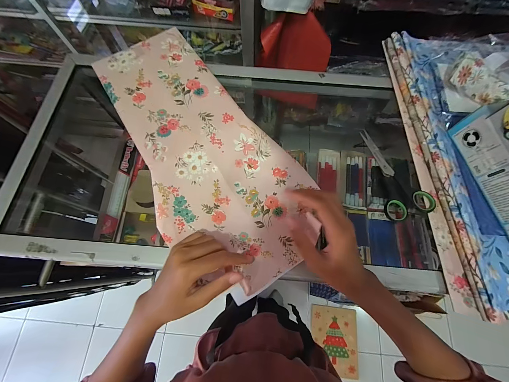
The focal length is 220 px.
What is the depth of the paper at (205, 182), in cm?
30.4
